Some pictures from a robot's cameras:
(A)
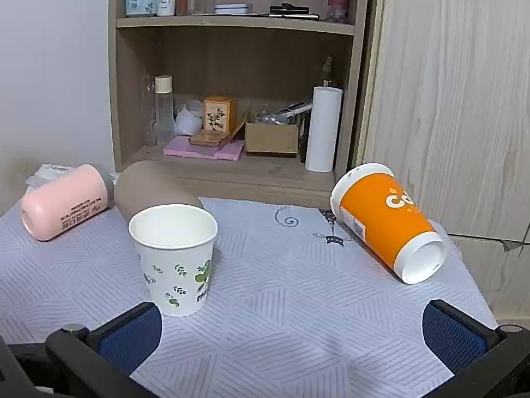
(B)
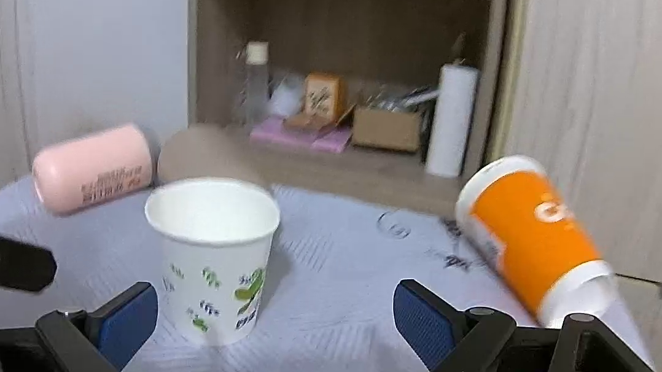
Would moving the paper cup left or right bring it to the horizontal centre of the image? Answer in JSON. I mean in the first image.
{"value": "right"}
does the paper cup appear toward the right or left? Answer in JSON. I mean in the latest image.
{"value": "left"}
